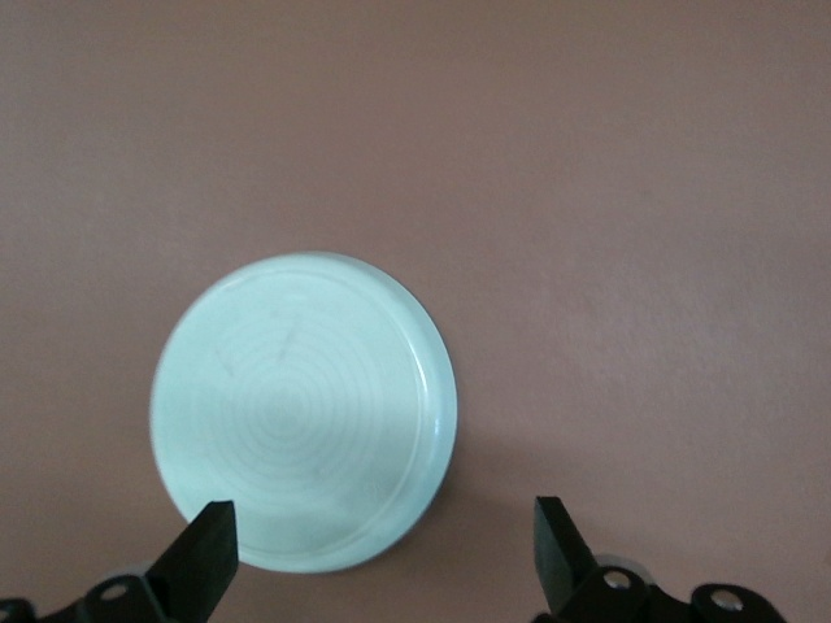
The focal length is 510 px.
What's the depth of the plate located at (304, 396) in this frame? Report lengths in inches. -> 10.7 in
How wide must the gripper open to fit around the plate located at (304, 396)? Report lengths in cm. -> 17.7 cm
